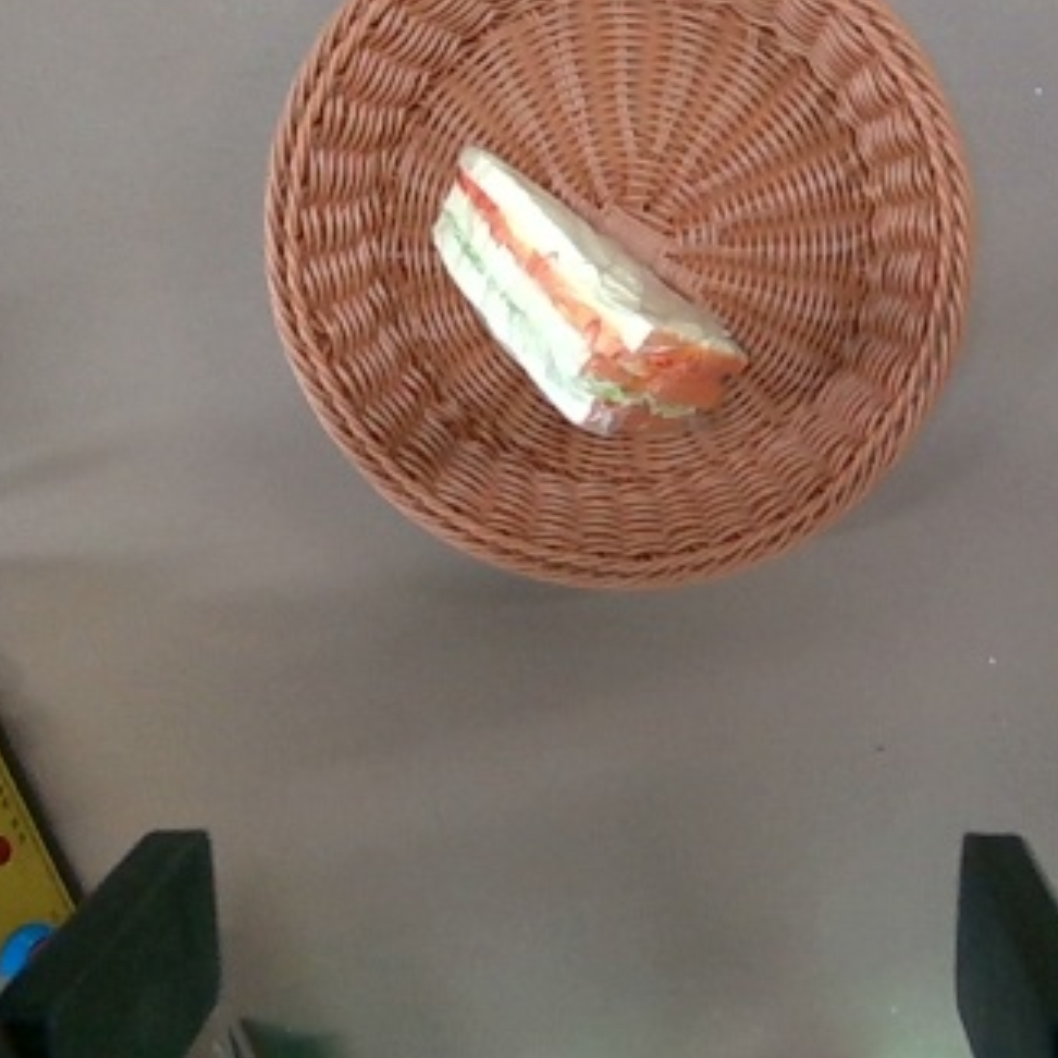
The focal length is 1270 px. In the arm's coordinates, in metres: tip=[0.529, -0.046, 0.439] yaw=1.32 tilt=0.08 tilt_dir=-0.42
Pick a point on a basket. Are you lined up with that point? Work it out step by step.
Basket: pixel (622, 226)
Where the gripper would land: (666, 369)
Offset right in the image ~ -0.021 m
Offset up in the image ~ 0.047 m
Image right, in the arm's axes = (cos(yaw), sin(yaw)) = (cos(1.32), sin(1.32)) = (0.248, 0.969)
Image up, in the arm's axes = (-sin(yaw), cos(yaw)) = (-0.969, 0.248)
Move = offset right * image right + offset up * image up = -0.021 * (0.248, 0.969) + 0.047 * (-0.969, 0.248) = (-0.051, -0.009) m
New position = tip + move = (0.529, -0.046) + (-0.051, -0.009) = (0.478, -0.055) m
Length of the move = sqrt((-0.051)**2 + (-0.009)**2) = 0.052 m
Lined up (within 0.02 m)? 0.052 >= 0.02, so no
